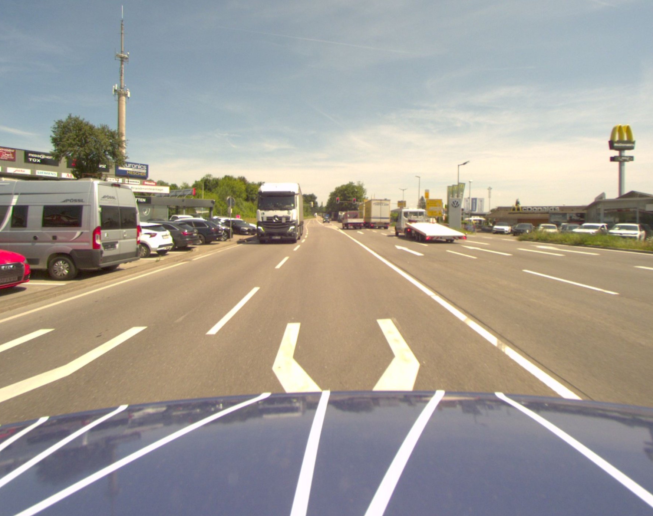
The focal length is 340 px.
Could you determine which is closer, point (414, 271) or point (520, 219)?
point (414, 271)

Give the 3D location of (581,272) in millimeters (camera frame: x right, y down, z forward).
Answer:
(7164, 361, 9602)

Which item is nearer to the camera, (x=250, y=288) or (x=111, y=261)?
(x=250, y=288)

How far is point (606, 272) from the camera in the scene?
31.2 feet

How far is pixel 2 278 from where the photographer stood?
7.12 metres

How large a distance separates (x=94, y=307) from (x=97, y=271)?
2568 mm

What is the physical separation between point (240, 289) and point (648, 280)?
9.92 metres

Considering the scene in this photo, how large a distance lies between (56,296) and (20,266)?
1246 mm

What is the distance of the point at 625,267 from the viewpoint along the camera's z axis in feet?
34.7

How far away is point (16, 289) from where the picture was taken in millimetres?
7454

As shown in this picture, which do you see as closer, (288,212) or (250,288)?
(250,288)

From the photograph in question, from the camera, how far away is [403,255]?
1401 centimetres

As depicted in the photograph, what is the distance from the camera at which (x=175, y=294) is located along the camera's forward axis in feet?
25.6

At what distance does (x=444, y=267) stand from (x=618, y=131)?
46.4 meters

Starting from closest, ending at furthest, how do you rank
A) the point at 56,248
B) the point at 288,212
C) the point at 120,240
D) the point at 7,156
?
the point at 56,248 < the point at 120,240 < the point at 288,212 < the point at 7,156

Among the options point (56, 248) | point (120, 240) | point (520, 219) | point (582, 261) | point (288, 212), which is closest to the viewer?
point (56, 248)

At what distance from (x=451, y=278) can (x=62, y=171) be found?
78.5m

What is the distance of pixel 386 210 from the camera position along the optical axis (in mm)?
44868

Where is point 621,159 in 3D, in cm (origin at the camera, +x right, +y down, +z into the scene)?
(3624, -1220, 4043)

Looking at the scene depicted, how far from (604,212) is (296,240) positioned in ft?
92.2

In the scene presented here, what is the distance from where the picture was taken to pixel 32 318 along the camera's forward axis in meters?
6.15

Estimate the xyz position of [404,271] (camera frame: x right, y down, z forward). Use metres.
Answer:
(2.25, 0.35, 9.87)

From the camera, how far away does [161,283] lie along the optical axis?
9.03m
